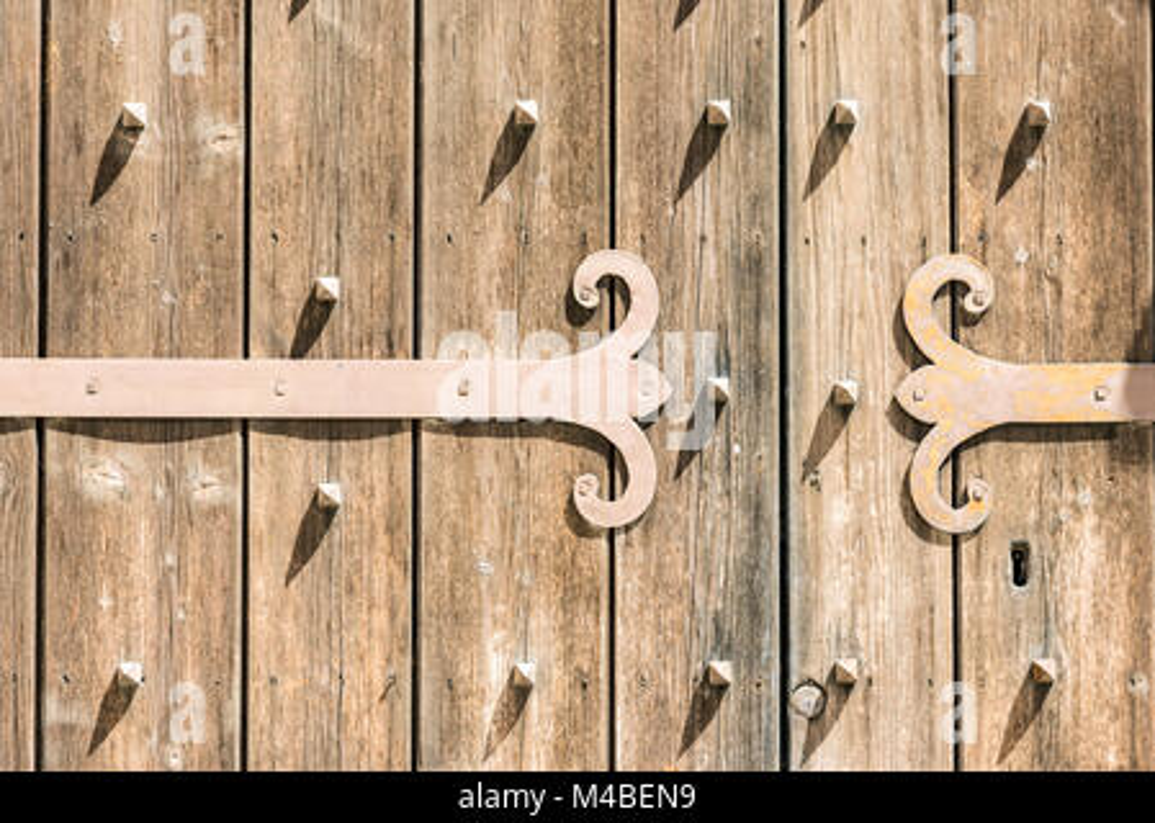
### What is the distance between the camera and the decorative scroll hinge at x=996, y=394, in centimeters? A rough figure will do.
143

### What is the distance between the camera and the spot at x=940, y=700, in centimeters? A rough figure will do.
144

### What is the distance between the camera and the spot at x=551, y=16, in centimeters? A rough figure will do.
144

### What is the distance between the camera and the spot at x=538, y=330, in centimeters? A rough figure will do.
143

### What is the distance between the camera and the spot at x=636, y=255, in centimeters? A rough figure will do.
144

